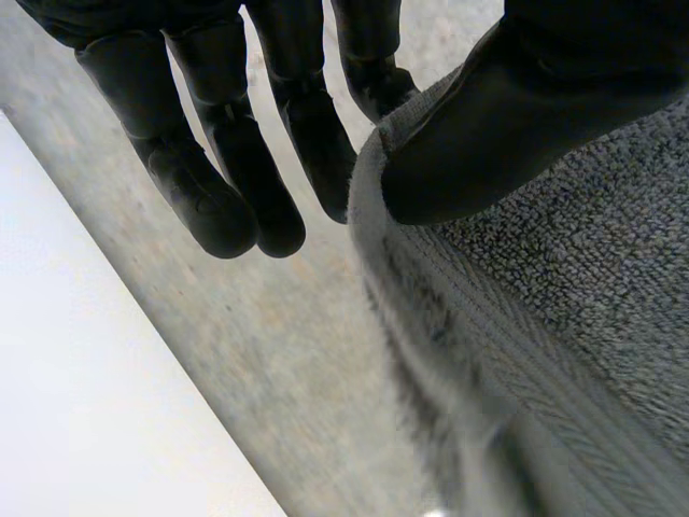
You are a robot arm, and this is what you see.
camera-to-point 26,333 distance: 25 in
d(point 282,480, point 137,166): 24 in
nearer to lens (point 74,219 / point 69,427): Point 69,427
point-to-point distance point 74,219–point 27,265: 5 in
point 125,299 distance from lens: 29 in
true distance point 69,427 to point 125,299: 8 in
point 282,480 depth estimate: 28 in
